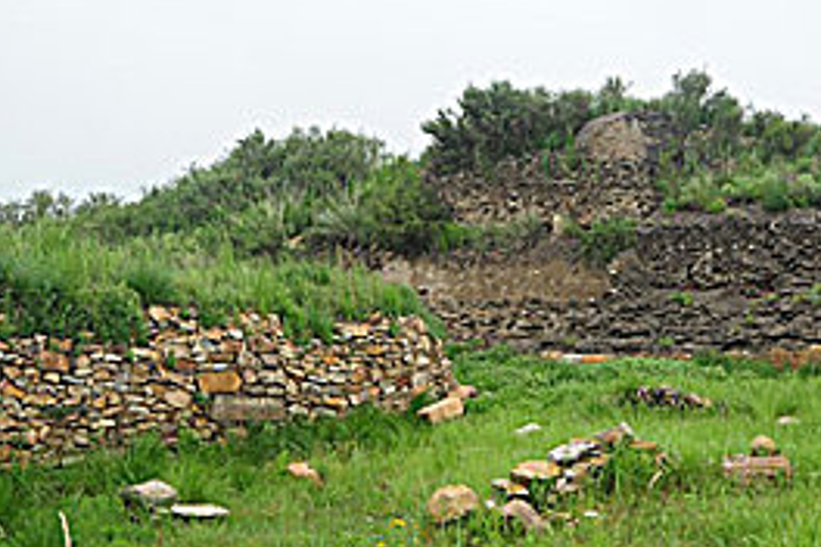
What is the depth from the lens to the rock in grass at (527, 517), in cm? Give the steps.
Edges: (504, 503), (546, 529)
Physical size across the line of sight ~ 32.6 cm
Size in pixels = sqrt((546 - 504)**2 + (529 - 503)**2) = 49 px
Focal length ~ 870 px
Distance from the camera = focal length * physical size / size in pixels = 870 * 32.6 / 49 = 578.8 cm
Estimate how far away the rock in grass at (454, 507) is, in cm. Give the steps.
Edges: (426, 506), (482, 506)
Physical size across the line of sight ~ 38.1 cm
Size in pixels = 482 - 426 = 56 px
Distance from the camera = focal length * physical size / size in pixels = 870 * 38.1 / 56 = 591.9 cm
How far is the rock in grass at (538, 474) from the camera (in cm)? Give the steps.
Edges: (511, 475), (560, 468)
Physical size across the line of sight ~ 36.6 cm
Size in pixels = sqrt((560 - 511)**2 + (475 - 468)**2) = 49 px
Distance from the camera = focal length * physical size / size in pixels = 870 * 36.6 / 49 = 649.8 cm
